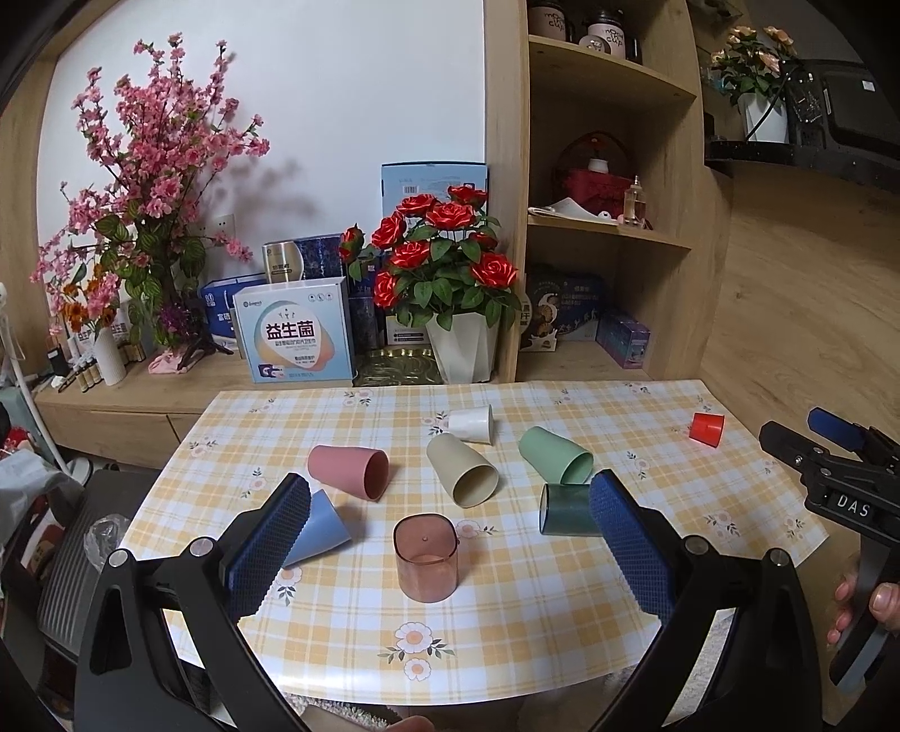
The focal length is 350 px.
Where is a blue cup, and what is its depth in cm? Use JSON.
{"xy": [323, 532], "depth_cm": 34.8}
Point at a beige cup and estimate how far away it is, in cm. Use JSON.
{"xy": [451, 461], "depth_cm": 45.1}
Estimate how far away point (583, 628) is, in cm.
28.1
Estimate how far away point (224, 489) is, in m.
0.45
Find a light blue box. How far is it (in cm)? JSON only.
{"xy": [295, 326], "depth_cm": 73.2}
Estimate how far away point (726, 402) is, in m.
0.65
